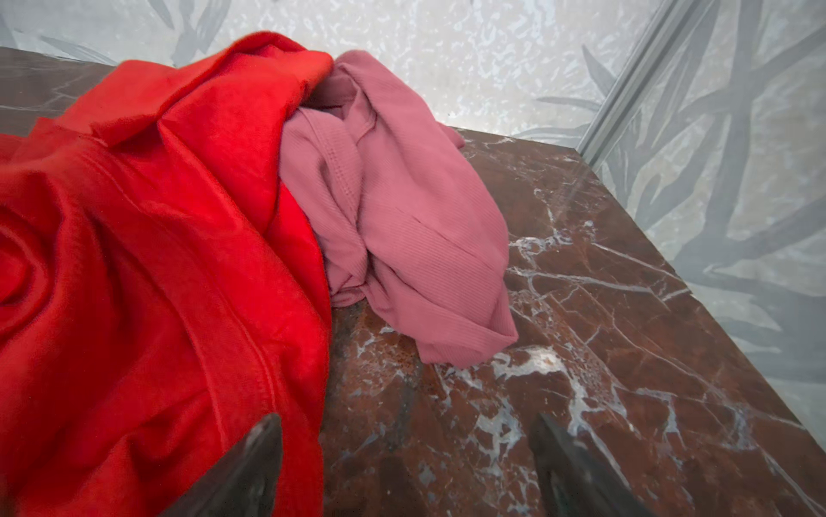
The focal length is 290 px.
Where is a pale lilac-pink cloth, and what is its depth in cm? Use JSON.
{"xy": [397, 203], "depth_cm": 17.2}
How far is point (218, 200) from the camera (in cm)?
14.4
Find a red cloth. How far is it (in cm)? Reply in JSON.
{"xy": [164, 307], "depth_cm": 11.5}
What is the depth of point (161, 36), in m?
0.372
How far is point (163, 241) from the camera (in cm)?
13.3
